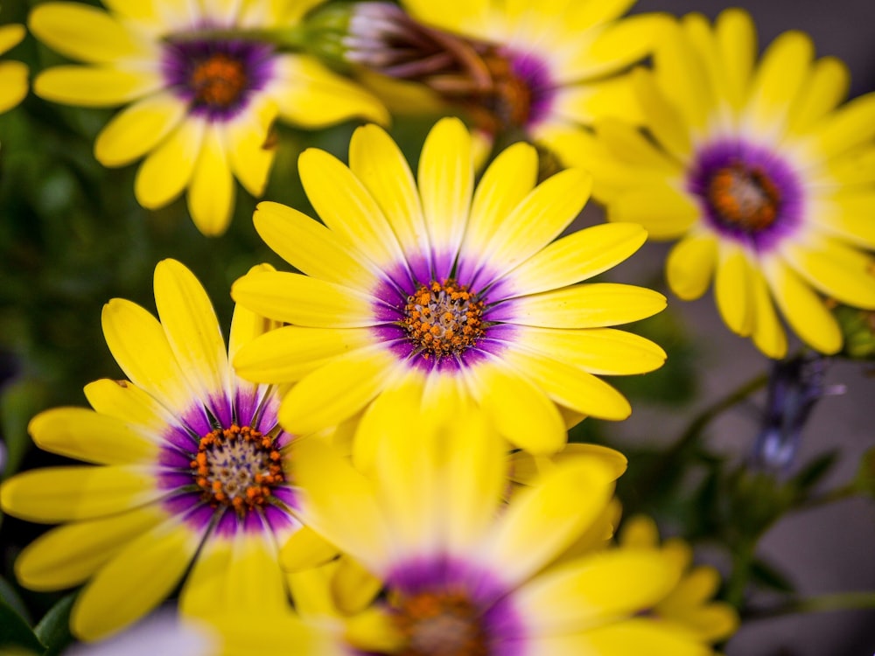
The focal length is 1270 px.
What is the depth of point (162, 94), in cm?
21.2
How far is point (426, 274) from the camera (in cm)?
18.9
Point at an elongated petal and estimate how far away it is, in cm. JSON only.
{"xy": [597, 589], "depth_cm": 14.7}
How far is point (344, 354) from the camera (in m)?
0.171
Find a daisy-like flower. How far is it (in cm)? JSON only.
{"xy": [445, 290], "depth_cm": 18.9}
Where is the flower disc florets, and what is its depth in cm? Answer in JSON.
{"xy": [236, 468], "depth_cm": 17.6}
